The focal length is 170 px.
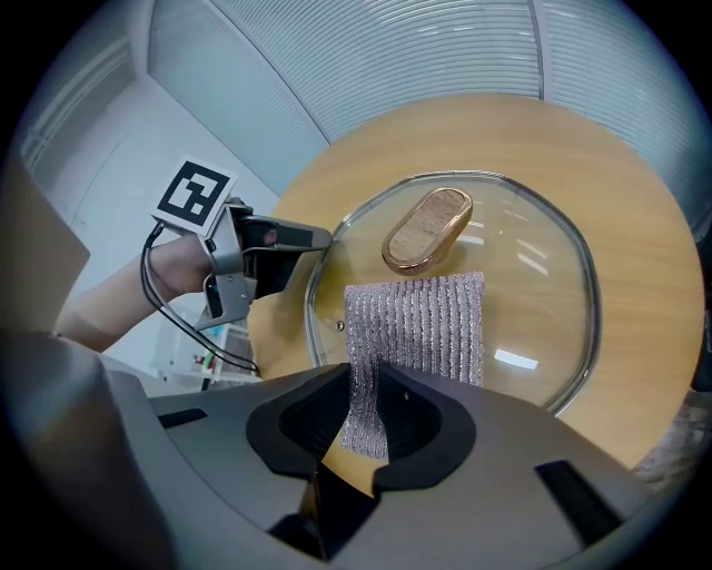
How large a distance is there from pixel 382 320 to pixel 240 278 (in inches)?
5.52

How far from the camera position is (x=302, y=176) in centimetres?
47.2

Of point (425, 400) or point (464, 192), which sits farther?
point (464, 192)

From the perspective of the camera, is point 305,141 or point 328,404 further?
point 305,141

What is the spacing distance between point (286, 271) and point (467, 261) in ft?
0.706

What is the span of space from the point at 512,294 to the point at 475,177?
161mm

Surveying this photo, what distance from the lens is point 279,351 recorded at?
0.703 feet

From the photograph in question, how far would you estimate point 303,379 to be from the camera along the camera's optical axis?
0.079 metres

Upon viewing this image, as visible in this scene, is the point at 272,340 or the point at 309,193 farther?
the point at 309,193

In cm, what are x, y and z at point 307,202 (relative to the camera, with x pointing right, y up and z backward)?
(-12.7, 18.8, -35.8)

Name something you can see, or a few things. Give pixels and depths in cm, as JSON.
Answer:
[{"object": "wooden knob", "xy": [428, 228], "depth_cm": 9.7}, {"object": "silvery ribbed scrub cloth", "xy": [414, 333], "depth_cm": 10.3}]

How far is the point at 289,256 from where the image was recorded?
0.685 feet

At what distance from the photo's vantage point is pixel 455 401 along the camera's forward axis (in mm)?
58

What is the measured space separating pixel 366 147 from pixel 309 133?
2.483ft

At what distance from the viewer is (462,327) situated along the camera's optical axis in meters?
0.094

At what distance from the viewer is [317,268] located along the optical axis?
0.759 ft

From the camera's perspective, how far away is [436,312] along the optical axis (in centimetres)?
10.1

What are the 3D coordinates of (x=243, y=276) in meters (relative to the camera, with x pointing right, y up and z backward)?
(-0.118, 0.006, -0.146)
